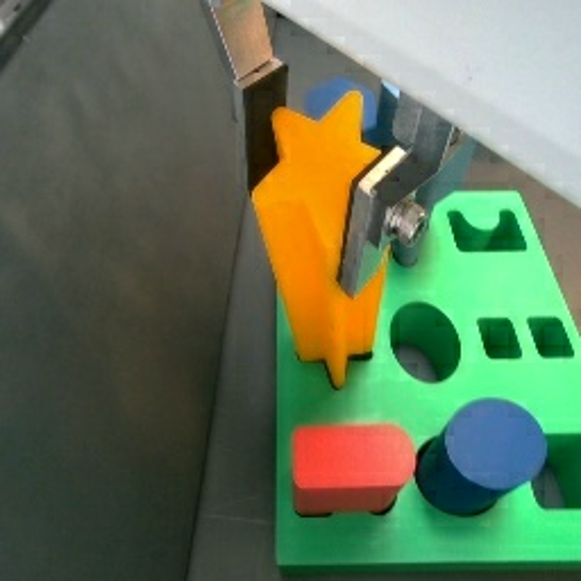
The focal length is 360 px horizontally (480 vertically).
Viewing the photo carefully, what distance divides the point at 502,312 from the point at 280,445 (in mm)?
191

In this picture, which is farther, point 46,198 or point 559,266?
point 559,266

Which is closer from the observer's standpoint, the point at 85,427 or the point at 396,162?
the point at 396,162

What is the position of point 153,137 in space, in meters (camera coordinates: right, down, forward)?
(-0.118, -0.105, 0.319)

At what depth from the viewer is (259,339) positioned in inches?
12.90

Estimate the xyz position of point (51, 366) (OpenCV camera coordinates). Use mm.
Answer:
(-141, 33, 213)

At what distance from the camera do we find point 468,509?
20.2 centimetres

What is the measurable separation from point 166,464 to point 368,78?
46.2cm

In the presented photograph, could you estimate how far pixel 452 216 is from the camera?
1.085 ft

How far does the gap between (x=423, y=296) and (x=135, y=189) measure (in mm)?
243

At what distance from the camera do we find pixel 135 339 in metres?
0.258

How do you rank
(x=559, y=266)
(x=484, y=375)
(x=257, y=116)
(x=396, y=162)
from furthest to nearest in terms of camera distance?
(x=559, y=266) > (x=484, y=375) > (x=257, y=116) > (x=396, y=162)

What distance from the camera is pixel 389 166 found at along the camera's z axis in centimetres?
10.9

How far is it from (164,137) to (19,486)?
23.6cm

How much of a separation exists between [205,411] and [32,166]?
0.179 metres

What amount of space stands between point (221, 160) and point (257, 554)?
0.285m

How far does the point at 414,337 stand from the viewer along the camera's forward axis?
0.308m

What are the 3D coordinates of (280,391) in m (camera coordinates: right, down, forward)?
(-0.002, 0.052, 0.253)

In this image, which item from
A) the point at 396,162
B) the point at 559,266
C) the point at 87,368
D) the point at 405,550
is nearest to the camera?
the point at 396,162

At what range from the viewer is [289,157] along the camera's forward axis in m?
0.139

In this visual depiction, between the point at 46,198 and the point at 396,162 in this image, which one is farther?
the point at 46,198

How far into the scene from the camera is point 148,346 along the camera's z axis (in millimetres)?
264

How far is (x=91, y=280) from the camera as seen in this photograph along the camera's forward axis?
0.803ft
